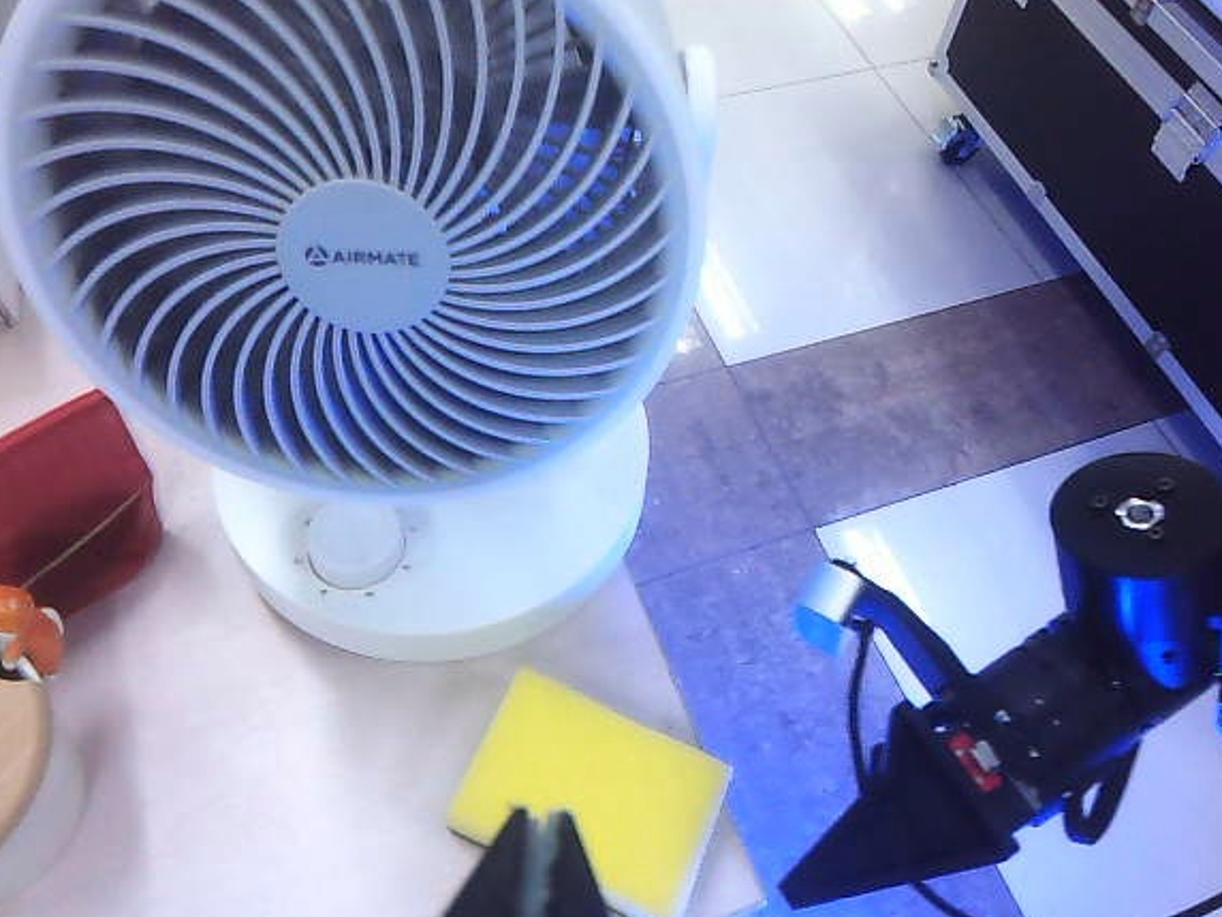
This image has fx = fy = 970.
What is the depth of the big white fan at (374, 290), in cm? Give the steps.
Physical size ≈ 18.5 cm
Edges: (28, 290), (693, 290)
Size in pixels = 693 − 28 = 665 px
Depth = focal length × physical size / size in pixels = 970 × 18.5 / 665 = 27.0 cm
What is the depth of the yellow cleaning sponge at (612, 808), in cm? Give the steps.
Physical size ≈ 10.1 cm
Edges: (481, 743), (703, 854)
Size in pixels = √((703 − 481)² + (854 − 743)²) = 248 px
Depth = focal length × physical size / size in pixels = 970 × 10.1 / 248 = 39.5 cm
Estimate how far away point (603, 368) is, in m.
0.300
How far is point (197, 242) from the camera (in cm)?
26.5
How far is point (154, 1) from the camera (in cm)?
22.7
